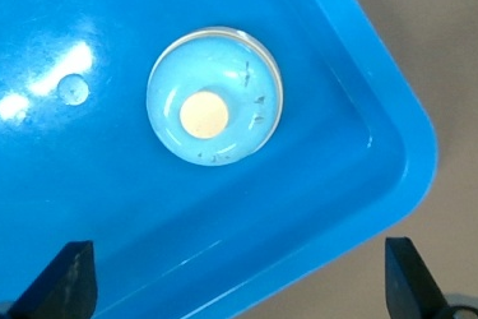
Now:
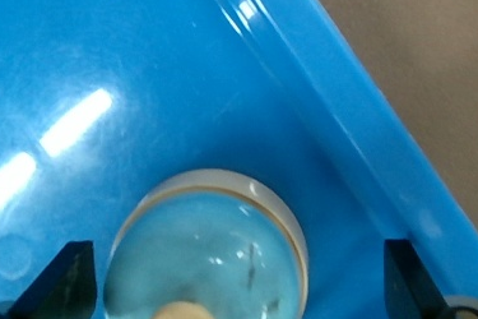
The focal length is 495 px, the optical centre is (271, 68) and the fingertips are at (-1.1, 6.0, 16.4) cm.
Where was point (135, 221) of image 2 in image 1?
[171, 50]
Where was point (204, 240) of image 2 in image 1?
[216, 59]
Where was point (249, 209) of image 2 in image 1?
[244, 46]
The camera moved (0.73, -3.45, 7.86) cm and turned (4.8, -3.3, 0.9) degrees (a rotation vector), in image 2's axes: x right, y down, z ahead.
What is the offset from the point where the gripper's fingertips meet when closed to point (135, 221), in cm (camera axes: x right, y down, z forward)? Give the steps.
Match in image 1: (171, 50)
Lens distortion: small
With the camera's turn undone = (171, 50) rotated by (-4.8, 3.3, -0.9) degrees = (200, 93)
Parallax in y = 93 − 221 = -128 px
Pixels from centre = 93 − 68 = 25 px
Depth = (focal length × move down − pixels from centre × move ahead) ÷ parallax = (495 × (-3.45) − 25 × 7.86) ÷ (-128) = (-1707.75 − 196.5) ÷ (-128) = -1904.25 ÷ (-128) = 14.9 cm
Right of the camera = (x − centre x) × depth ÷ focal length = (135 − 271) × 14.9 ÷ 495 = -4.1 cm
Down from the camera = (y − centre y) × depth ÷ focal length = (221 − 68) × 14.9 ÷ 495 = 4.6 cm
From the fingertips = (right, down, depth) − fingertips = (-4.1, 4.6, 14.9) − (-1.1, 6.0, 16.4) = (-3.0, -1.4, -1.5) cm
Would the fingertips close on that exact spot? maybe
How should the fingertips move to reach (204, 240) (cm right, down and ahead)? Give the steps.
Match in image 1: (216, 59)
Lens distortion: small
With the camera's turn undone = (216, 59) rotated by (-4.8, 3.3, -0.9) degrees = (245, 101)
Parallax in y = 101 − 240 = -139 px
Pixels from centre = 101 − 68 = 33 px
Depth = (focal length × move down − pixels from centre × move ahead) ÷ parallax = (495 × (-3.45) − 33 × 7.86) ÷ (-139) = (-1707.75 − 259.38) ÷ (-139) = -1967.13 ÷ (-139) = 14.2 cm
Right of the camera = (x − centre x) × depth ÷ focal length = (204 − 271) × 14.2 ÷ 495 = -1.9 cm
Down from the camera = (y − centre y) × depth ÷ focal length = (240 − 68) × 14.2 ÷ 495 = 4.9 cm
From the fingertips = (right, down, depth) − fingertips = (-1.9, 4.9, 14.2) − (-1.1, 6.0, 16.4) = (-0.8, -1.1, -2.2) cm
Would the fingertips close on that exact spot? maybe
